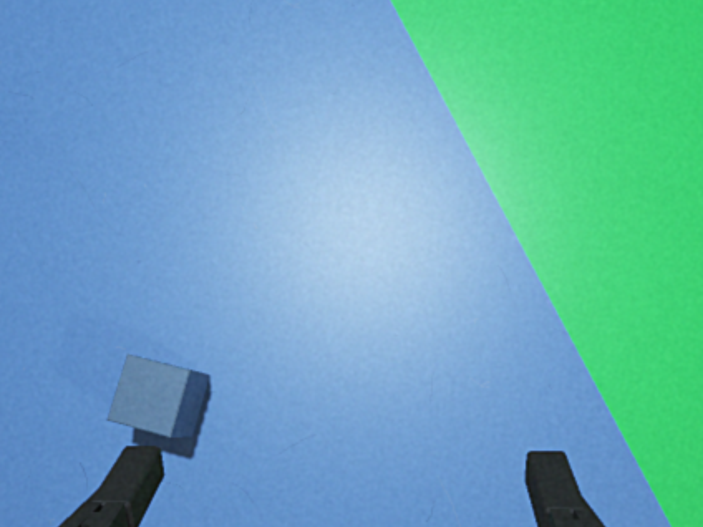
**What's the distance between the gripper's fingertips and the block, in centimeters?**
12.7 centimetres

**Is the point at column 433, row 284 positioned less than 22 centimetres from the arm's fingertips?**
yes

